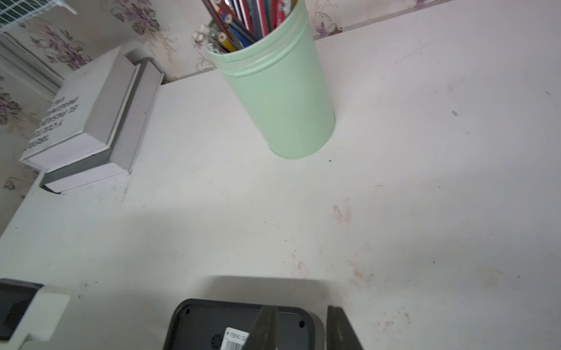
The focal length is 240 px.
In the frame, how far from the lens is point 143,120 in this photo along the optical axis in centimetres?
51.6

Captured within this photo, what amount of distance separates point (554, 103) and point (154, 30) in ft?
2.15

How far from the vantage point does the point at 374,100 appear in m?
0.33

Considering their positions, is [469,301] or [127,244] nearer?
[469,301]

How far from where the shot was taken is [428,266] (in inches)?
8.57

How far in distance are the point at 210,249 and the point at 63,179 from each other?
35.0 centimetres

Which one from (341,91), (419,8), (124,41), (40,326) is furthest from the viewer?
(124,41)

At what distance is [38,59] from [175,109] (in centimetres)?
39.7

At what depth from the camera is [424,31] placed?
36.1 centimetres

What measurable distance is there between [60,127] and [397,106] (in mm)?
551

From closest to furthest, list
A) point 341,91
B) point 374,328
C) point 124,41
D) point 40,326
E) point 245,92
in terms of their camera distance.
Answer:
1. point 40,326
2. point 374,328
3. point 245,92
4. point 341,91
5. point 124,41

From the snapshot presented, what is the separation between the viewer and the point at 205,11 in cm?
48.6

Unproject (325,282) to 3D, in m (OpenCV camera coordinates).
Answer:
(0.048, 0.103, 0.246)

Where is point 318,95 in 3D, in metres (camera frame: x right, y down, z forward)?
(0.046, -0.085, 0.282)

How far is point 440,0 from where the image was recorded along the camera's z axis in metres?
0.41

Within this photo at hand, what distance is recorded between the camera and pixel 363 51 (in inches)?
15.29

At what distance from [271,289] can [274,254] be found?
3.6 centimetres

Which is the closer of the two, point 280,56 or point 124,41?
point 280,56

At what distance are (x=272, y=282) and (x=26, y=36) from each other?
2.430 feet

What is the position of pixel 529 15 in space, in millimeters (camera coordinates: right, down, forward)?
(333, -201, 306)

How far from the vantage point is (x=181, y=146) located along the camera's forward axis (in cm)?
44.5

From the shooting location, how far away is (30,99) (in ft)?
2.07

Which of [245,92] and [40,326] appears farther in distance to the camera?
[245,92]
